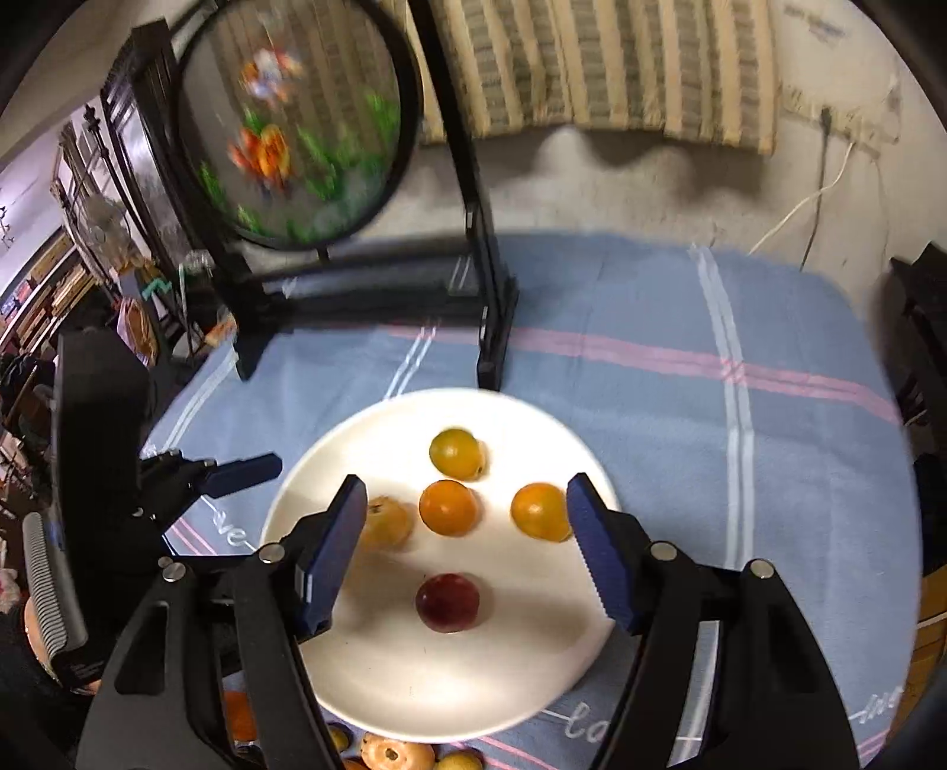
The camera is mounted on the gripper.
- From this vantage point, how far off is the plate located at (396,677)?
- 177 millimeters.
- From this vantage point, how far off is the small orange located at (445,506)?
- 225 millimeters.
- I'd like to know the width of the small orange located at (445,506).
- 39 millimeters.
